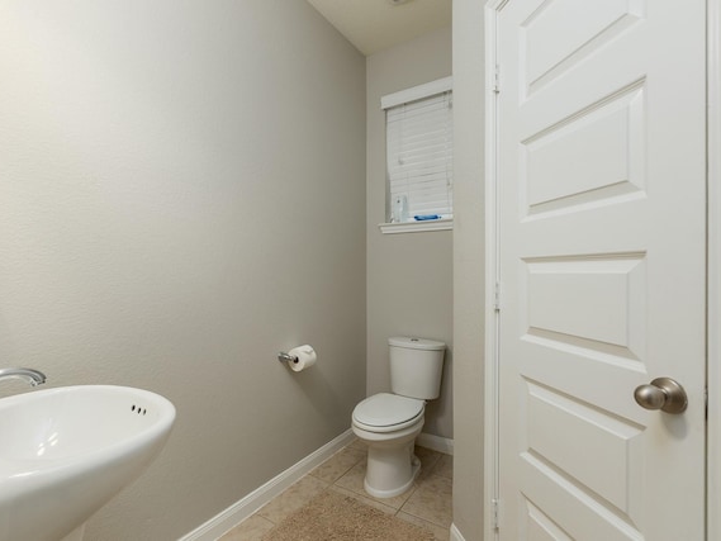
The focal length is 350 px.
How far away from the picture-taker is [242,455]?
164 cm

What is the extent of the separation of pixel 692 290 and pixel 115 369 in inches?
62.3

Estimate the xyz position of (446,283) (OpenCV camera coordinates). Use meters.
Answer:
(0.55, 0.08, 2.25)

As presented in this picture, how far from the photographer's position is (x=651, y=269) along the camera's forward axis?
724 millimetres

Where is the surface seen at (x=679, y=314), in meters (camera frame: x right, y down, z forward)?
(0.60, 0.08, 0.68)

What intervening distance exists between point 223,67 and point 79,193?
0.84 meters

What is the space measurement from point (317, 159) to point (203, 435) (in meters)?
1.56

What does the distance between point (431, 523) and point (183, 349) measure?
136 centimetres

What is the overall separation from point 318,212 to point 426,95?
3.51 ft

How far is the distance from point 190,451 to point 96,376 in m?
0.50

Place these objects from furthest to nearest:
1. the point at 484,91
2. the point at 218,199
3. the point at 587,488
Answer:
the point at 218,199 > the point at 484,91 > the point at 587,488

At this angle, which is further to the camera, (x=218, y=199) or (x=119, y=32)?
(x=218, y=199)

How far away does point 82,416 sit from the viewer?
0.92 m

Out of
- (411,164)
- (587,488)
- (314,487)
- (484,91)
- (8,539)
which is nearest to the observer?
(8,539)

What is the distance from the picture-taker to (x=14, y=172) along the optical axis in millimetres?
980

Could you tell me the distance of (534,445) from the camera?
1034mm

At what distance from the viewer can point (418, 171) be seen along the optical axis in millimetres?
2436

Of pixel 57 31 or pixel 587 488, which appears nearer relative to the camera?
pixel 587 488

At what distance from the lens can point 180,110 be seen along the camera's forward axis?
1393 mm

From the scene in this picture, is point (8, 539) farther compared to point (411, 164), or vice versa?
point (411, 164)

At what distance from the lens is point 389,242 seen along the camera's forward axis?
2.47m

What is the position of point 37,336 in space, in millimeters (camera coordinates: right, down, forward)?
(-961, 195, 1025)

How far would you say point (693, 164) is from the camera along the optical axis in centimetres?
65
